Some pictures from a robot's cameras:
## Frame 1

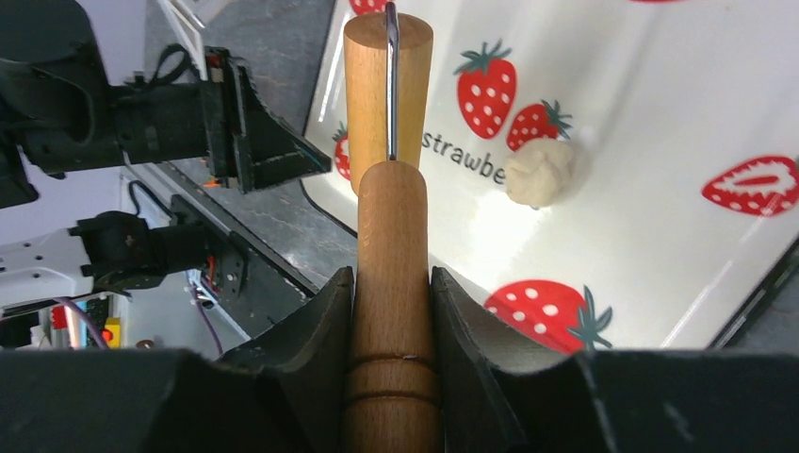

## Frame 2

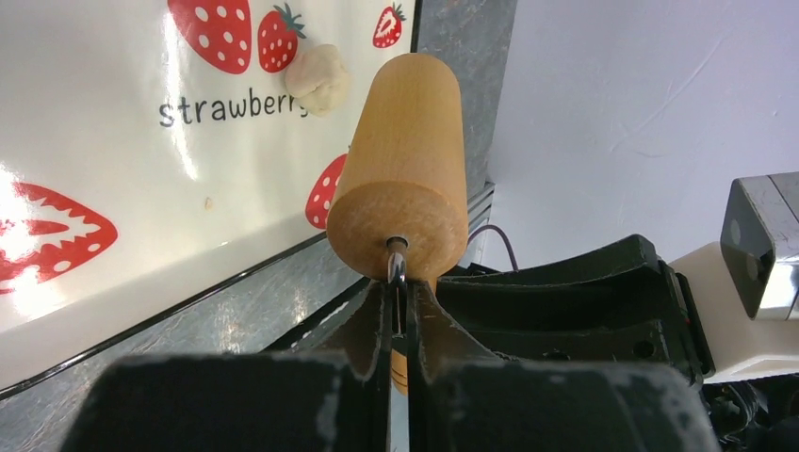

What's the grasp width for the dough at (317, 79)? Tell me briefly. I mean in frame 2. Approximately 0.039 m.
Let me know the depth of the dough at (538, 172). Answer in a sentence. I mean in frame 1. The depth is 0.242 m.
